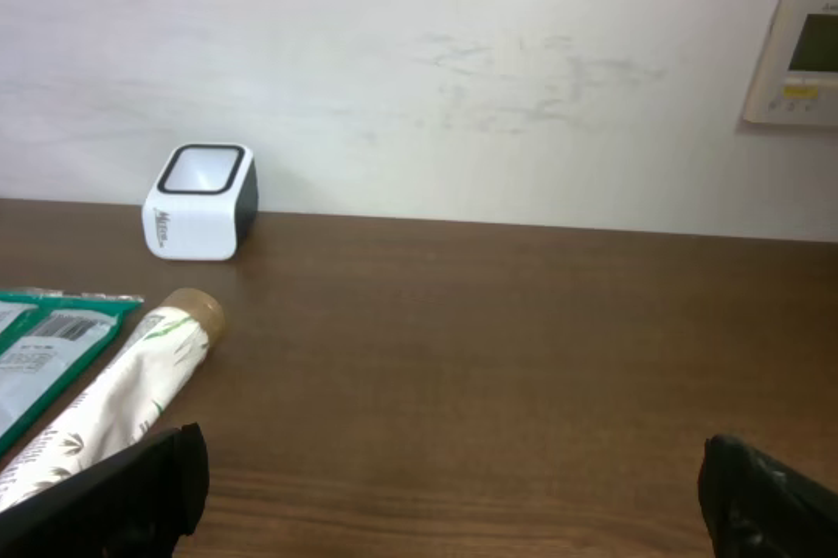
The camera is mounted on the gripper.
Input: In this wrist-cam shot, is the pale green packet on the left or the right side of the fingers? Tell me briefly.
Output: To bring the tool in line with the pale green packet, nudge it left.
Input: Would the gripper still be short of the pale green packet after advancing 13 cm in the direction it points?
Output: Yes.
